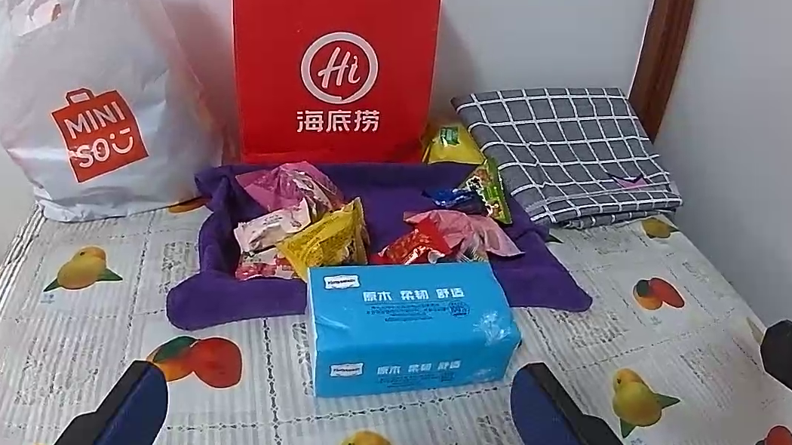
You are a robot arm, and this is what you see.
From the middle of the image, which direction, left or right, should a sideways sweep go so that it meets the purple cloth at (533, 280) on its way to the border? right
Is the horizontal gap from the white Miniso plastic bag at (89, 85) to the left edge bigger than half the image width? no
